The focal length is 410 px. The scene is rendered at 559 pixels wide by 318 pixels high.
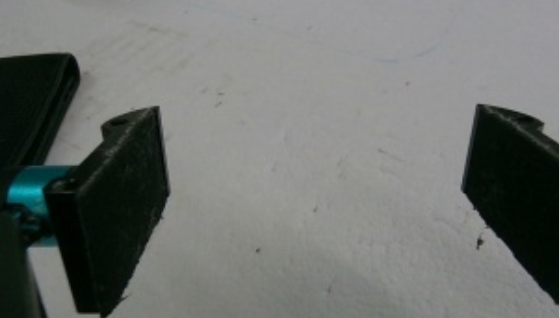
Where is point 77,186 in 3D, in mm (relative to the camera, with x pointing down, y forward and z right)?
(5, 72, -36)

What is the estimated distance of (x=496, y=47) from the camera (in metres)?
0.230

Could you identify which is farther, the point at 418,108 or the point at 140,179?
the point at 418,108

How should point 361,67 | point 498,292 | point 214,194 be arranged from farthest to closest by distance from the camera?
point 361,67
point 214,194
point 498,292

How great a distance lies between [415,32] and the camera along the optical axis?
24.4 centimetres

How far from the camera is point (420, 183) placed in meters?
0.165

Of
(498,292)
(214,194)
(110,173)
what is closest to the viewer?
(110,173)

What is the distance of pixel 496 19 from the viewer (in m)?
0.251

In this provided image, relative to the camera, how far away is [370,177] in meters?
0.168

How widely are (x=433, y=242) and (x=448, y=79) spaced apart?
0.103 metres

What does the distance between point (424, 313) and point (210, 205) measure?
87 mm

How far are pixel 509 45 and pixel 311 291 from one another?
190mm

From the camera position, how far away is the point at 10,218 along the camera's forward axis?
0.068 metres

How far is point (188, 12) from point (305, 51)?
0.094m

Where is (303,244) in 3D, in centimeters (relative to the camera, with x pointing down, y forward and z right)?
(3.1, 14.8, 0.9)

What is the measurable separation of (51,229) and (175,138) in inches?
4.53

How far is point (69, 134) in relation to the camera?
0.640 feet

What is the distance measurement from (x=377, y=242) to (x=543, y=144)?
0.076 m

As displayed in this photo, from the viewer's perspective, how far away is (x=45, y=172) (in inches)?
3.20

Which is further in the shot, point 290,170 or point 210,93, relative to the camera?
point 210,93

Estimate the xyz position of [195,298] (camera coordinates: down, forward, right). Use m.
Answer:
(0.047, 0.137, -0.028)

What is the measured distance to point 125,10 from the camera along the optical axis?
28.1 cm

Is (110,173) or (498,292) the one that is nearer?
(110,173)
